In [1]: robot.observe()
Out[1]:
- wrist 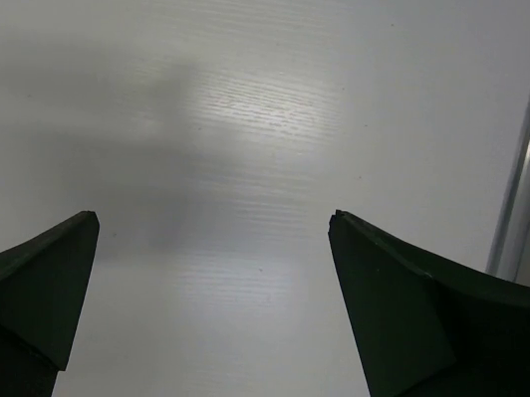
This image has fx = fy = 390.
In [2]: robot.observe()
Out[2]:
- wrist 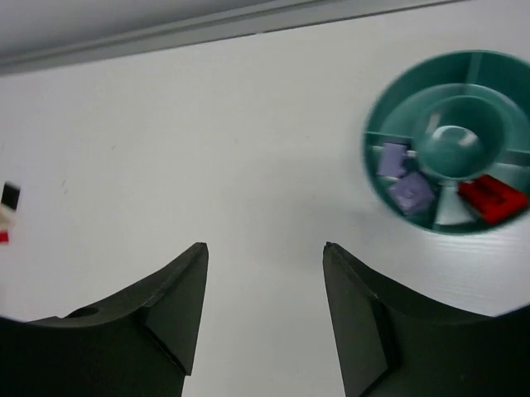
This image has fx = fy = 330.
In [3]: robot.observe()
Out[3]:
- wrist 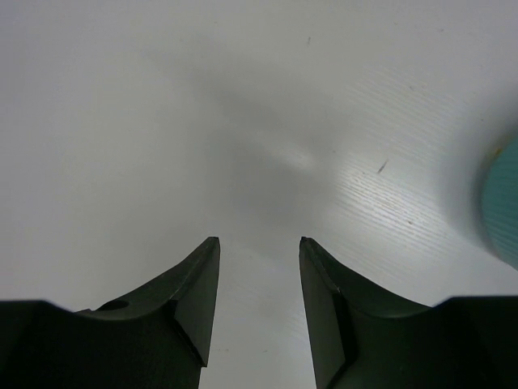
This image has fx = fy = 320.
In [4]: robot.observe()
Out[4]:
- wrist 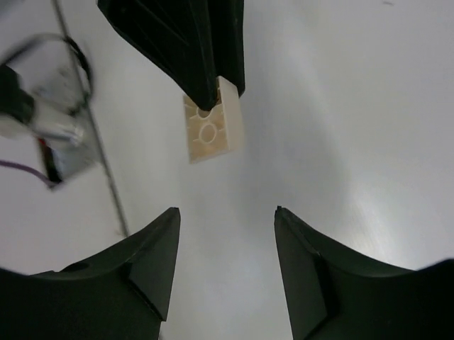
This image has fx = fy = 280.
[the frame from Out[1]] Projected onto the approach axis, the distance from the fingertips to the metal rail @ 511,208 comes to 8.2 cm.
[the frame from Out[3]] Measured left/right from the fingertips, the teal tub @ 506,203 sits 18.1 cm right.
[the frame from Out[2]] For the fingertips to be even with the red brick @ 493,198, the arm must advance 9.1 cm.
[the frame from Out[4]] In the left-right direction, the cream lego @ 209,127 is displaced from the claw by 1.0 cm left.
